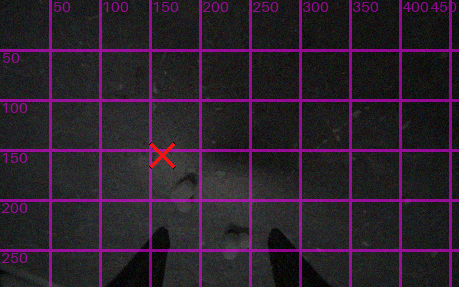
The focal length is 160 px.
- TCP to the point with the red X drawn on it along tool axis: 6.0cm
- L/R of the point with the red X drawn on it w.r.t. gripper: Left
